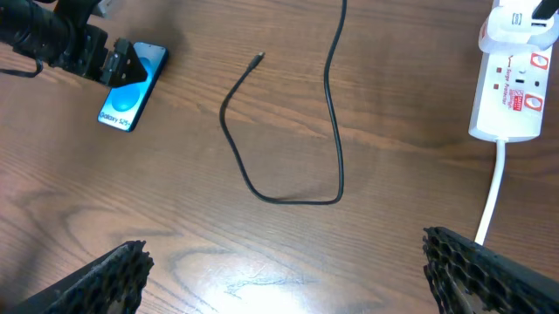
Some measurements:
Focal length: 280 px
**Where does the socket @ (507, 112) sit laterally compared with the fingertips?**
right: 10.4 inches

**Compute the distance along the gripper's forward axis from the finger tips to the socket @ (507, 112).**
9.6 inches

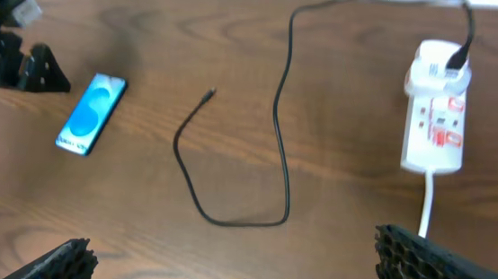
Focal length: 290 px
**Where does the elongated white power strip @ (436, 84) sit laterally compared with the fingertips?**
right: 10.8 inches

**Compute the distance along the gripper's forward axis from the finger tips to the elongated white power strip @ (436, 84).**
12.2 inches

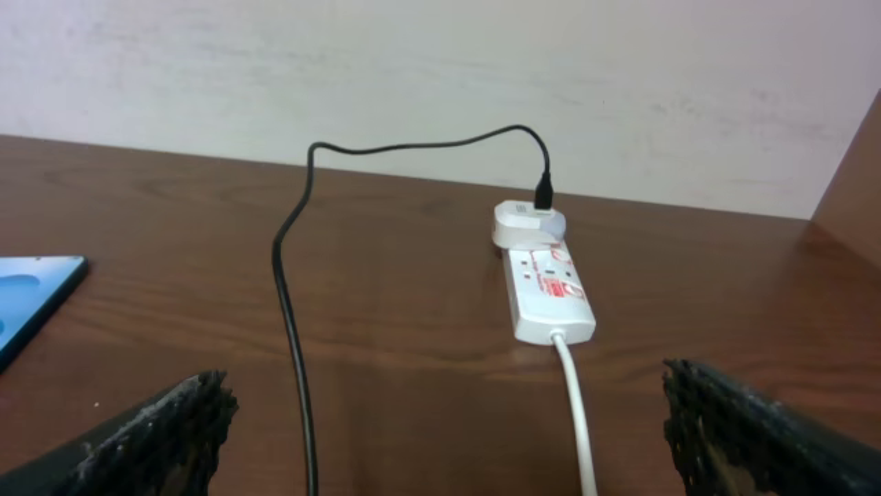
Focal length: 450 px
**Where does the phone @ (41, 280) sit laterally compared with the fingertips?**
left: 12.2 inches

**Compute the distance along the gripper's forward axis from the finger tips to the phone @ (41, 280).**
9.0 inches

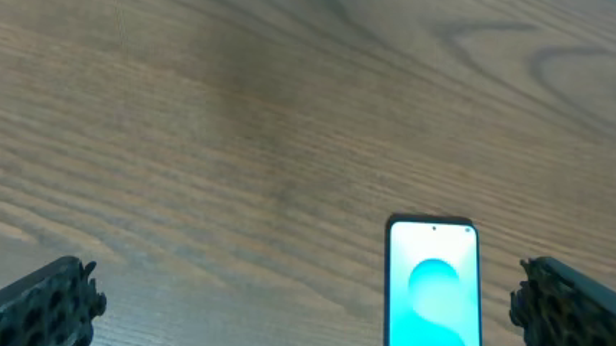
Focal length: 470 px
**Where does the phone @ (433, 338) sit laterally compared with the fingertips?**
right: 3.9 inches

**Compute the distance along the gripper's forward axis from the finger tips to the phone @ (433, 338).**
6.7 inches

